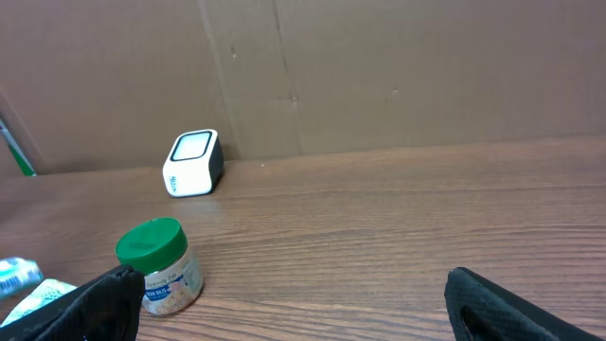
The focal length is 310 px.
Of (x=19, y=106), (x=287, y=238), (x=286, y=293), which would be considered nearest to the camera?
(x=286, y=293)

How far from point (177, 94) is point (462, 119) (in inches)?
22.72

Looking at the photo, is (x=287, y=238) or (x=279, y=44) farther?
(x=279, y=44)

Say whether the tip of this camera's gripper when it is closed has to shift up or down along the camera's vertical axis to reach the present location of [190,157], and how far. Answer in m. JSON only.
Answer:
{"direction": "up", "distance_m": 0.056}

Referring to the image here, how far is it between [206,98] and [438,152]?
0.476m

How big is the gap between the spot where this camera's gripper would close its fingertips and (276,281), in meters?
0.267

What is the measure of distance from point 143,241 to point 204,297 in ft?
0.306

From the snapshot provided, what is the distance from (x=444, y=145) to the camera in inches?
22.90

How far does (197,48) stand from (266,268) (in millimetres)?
461

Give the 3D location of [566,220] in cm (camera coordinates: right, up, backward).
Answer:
(30.9, -5.9, -35.3)

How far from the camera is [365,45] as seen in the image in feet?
1.765

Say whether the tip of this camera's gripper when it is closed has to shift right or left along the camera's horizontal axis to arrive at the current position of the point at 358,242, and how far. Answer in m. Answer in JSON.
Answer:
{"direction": "right", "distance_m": 0.072}

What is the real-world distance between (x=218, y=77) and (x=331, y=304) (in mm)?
495

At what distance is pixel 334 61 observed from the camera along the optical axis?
0.561 metres

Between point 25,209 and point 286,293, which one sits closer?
point 286,293

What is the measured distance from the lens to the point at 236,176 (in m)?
0.620

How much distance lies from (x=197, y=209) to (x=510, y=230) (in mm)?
454

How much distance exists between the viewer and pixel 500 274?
0.301 meters

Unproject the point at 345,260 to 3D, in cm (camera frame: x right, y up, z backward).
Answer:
(5.2, -10.6, -35.7)

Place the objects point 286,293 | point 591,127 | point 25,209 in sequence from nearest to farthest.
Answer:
point 286,293, point 591,127, point 25,209

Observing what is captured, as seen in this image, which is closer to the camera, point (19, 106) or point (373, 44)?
point (373, 44)

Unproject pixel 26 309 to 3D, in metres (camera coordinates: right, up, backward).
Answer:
(-0.279, -0.143, -0.311)

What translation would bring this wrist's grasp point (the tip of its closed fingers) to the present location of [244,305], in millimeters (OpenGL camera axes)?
(-58, -108, -227)

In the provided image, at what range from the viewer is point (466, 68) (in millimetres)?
520

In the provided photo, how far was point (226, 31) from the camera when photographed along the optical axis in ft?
1.900

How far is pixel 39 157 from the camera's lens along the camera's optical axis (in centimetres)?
86.2

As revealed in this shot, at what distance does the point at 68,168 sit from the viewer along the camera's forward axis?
85.2 cm
